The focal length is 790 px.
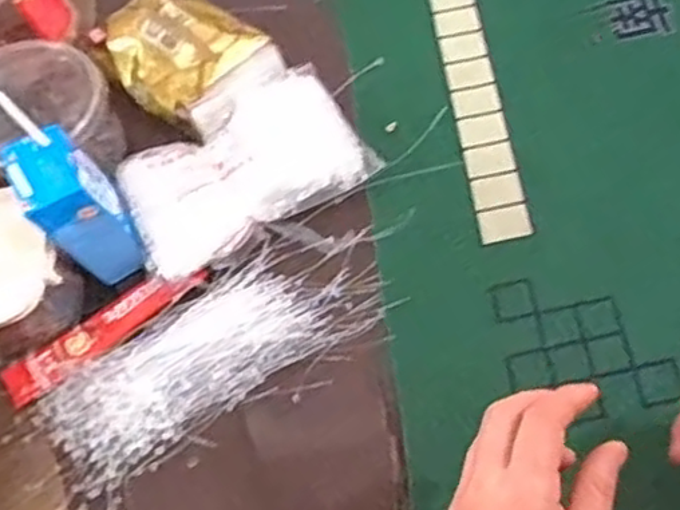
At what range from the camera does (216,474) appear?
1.888 ft

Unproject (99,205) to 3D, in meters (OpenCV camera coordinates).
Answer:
(-0.162, -0.035, 0.614)

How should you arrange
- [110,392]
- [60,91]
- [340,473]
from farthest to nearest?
[60,91] → [110,392] → [340,473]

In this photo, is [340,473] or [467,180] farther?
[467,180]

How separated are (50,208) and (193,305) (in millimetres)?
113

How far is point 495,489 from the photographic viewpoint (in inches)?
13.69

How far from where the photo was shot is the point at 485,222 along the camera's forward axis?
0.612 metres

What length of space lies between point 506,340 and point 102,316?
303 mm

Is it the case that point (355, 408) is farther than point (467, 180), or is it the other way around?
point (467, 180)

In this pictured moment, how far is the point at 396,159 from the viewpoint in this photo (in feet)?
2.151

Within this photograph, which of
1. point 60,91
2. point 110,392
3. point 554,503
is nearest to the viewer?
point 554,503

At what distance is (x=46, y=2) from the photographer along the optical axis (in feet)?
2.446

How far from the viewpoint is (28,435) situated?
612 mm

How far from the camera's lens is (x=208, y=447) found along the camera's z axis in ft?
1.902

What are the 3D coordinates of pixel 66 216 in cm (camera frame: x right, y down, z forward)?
(-17.7, -2.6, 59.2)

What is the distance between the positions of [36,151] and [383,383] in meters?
0.285

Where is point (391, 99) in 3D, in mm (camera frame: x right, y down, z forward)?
(47, -133, 689)

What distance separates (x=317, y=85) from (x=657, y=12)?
0.304 metres

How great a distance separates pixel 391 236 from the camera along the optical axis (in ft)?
2.043

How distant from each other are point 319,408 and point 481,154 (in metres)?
0.240

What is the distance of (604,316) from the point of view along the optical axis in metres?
0.545

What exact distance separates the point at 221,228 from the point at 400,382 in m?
0.183

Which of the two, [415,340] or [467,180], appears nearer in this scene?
[415,340]
